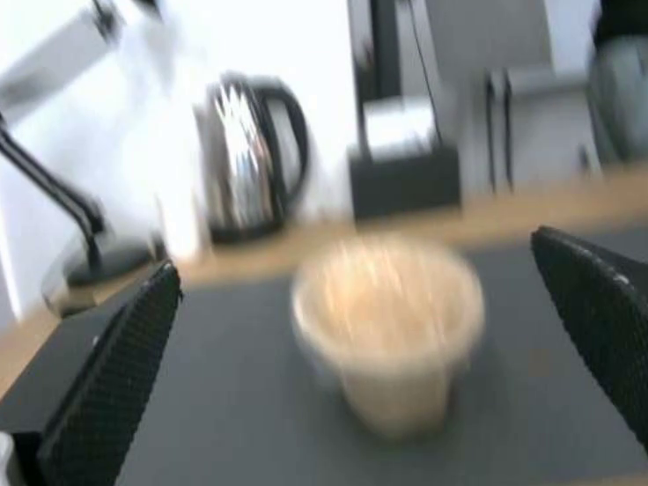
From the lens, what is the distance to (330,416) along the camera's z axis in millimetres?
337

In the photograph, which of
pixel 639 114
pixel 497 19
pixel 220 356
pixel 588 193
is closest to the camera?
pixel 220 356

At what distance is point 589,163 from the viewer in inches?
108.12

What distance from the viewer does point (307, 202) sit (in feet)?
2.989

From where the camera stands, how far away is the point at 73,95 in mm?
895

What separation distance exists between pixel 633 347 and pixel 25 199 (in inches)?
44.83

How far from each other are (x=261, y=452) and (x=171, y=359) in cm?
18.5

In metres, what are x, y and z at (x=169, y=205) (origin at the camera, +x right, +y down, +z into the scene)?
(-0.268, -0.049, 0.736)

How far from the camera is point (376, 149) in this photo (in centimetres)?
81.4

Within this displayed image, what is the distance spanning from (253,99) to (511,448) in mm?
614

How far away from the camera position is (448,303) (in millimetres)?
363

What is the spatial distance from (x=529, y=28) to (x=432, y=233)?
127.2cm

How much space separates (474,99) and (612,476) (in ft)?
9.174

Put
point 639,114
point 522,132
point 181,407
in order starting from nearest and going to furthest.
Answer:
1. point 181,407
2. point 639,114
3. point 522,132

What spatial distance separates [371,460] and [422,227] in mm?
481

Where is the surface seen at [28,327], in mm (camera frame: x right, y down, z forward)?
(-424, 91, 605)

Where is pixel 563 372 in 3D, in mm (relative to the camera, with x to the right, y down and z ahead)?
(189, 77, 344)

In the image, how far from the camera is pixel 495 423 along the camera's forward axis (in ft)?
1.000

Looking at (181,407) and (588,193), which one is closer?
(181,407)

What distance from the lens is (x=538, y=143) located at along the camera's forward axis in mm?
2761

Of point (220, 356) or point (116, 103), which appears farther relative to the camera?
point (116, 103)

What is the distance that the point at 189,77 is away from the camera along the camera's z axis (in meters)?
0.870
